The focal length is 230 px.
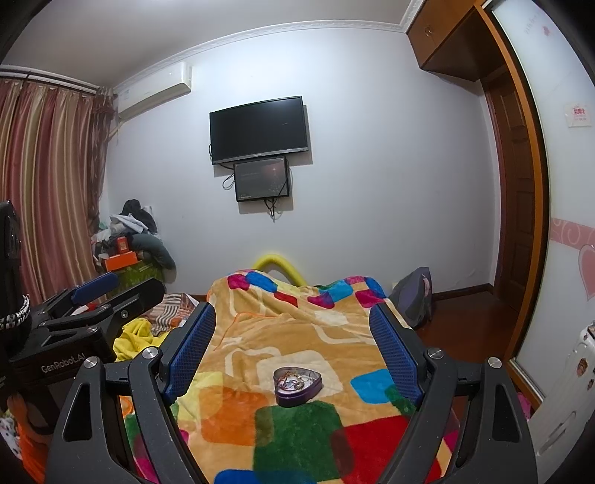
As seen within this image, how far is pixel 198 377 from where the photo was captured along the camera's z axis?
1.394ft

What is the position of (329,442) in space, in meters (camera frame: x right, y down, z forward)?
(0.062, 0.309, 0.260)

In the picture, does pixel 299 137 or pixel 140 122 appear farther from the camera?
pixel 140 122

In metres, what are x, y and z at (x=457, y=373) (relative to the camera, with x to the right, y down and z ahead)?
(0.069, 0.052, 0.064)

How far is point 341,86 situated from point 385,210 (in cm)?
102.1

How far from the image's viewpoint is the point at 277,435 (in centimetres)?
28.7

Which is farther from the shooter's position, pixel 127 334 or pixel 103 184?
pixel 103 184

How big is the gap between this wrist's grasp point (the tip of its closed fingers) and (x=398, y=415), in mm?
347

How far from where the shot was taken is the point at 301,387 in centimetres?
38.9

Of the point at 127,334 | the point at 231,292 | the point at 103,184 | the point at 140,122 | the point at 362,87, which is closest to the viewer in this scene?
the point at 127,334

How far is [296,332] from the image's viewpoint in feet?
1.937

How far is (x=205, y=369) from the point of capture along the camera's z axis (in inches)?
18.59

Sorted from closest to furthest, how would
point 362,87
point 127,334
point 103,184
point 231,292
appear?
1. point 127,334
2. point 231,292
3. point 362,87
4. point 103,184

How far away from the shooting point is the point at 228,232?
5.784 ft

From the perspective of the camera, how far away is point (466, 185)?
1.459m

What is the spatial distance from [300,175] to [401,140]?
843 millimetres

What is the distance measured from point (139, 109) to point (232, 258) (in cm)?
177.2

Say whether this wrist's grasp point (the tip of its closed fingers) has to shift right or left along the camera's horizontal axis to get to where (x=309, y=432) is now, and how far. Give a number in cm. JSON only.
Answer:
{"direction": "right", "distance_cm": 3.1}

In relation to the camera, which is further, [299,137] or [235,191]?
[235,191]

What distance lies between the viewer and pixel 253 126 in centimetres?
149.7

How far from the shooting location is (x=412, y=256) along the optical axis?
5.393 ft

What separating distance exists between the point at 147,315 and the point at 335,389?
46.16 inches

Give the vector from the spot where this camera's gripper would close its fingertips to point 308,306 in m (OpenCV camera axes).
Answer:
(0.074, 0.211, 0.794)

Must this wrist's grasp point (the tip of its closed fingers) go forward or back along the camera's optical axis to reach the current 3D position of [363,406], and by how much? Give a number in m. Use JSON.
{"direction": "forward", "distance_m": 0.195}

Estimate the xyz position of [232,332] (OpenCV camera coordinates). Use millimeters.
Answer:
(-193, 291, 721)

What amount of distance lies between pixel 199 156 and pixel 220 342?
1.501m

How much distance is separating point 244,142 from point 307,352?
1478 millimetres
